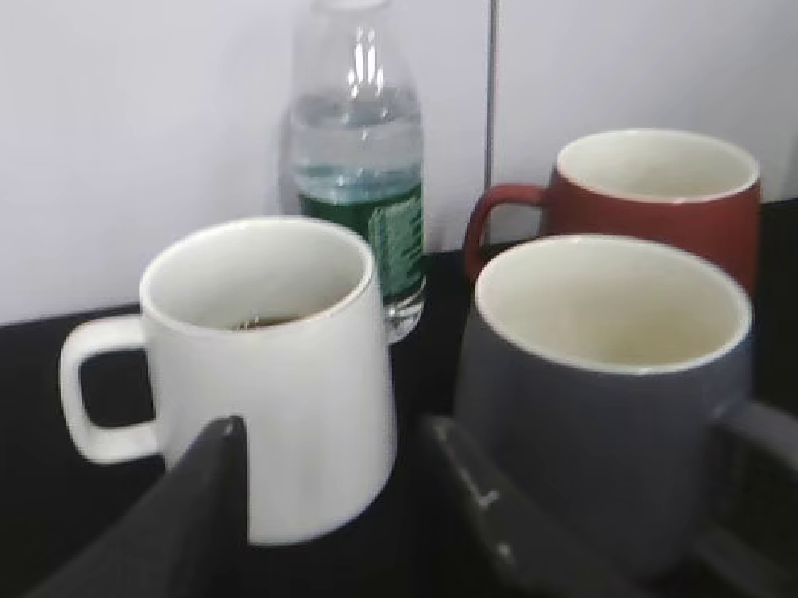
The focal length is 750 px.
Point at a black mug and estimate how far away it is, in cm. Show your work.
Pixel: (586, 391)
Edge pixels: (508, 250), (714, 482)
Apparent size = sqrt((714 - 508)^2 + (482 - 250)^2) = 310 px
Physical size ≈ 9.1 cm
Depth = focal length * physical size / apparent size = 750 * 9.1 / 310 = 22.0 cm
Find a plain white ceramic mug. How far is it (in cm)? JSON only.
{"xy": [307, 380], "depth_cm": 22.6}
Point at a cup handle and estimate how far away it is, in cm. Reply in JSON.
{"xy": [101, 444], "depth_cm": 26.8}
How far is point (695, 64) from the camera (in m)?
0.399
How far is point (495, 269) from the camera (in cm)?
24.9
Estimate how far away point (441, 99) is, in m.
0.383
